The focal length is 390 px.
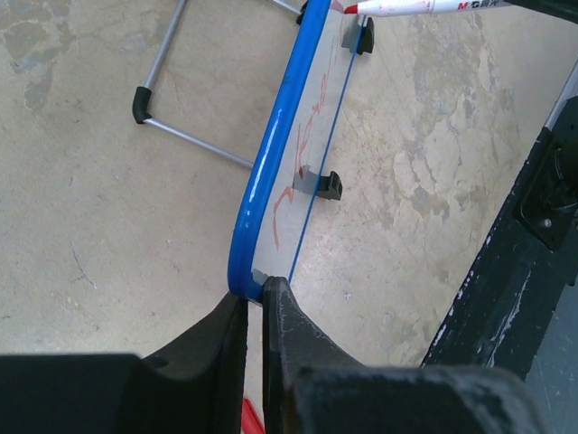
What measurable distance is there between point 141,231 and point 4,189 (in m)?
0.088

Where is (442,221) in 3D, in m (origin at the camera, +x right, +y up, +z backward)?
(0.150, -0.004, -0.382)

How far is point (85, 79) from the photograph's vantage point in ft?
0.894

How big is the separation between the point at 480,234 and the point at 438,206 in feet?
0.199

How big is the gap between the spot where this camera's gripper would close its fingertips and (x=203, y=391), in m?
0.105

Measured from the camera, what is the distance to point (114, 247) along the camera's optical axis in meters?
0.264

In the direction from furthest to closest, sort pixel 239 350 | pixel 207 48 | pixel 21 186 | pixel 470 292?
pixel 470 292 → pixel 207 48 → pixel 21 186 → pixel 239 350

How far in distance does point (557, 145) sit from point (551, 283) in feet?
0.535

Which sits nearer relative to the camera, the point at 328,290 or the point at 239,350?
the point at 239,350

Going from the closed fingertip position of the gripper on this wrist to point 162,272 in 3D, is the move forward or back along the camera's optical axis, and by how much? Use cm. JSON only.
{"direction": "forward", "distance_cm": 12.6}

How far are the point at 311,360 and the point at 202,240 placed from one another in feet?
0.741

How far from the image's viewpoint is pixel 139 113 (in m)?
0.274

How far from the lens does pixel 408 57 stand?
0.395 metres

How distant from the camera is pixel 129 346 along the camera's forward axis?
0.259 meters

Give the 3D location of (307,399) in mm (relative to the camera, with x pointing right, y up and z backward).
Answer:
(1, -15, -31)

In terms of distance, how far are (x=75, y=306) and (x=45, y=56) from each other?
172 millimetres

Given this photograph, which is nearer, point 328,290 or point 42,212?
point 42,212

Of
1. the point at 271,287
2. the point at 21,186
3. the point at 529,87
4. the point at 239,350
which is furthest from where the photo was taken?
the point at 529,87

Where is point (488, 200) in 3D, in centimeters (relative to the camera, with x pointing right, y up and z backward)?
(21.0, 1.7, -41.1)

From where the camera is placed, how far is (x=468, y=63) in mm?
428

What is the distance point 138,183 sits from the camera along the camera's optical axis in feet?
0.906

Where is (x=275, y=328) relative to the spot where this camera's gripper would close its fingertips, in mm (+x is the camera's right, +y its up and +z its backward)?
(7, -1, 56)

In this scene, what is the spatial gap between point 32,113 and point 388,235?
11.59 inches

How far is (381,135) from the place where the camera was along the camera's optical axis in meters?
0.368

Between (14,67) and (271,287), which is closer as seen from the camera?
(271,287)

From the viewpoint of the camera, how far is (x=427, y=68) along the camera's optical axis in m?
0.403

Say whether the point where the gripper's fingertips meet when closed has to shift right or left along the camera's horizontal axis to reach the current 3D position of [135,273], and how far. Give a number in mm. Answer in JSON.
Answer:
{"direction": "left", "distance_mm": 96}
